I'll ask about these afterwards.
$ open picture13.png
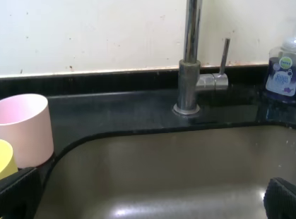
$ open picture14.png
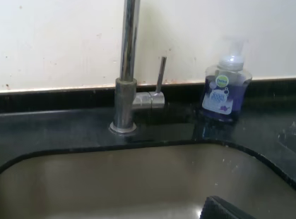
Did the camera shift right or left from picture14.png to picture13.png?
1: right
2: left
2: left
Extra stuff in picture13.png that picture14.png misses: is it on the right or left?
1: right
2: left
2: left
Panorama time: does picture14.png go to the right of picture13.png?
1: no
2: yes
2: yes
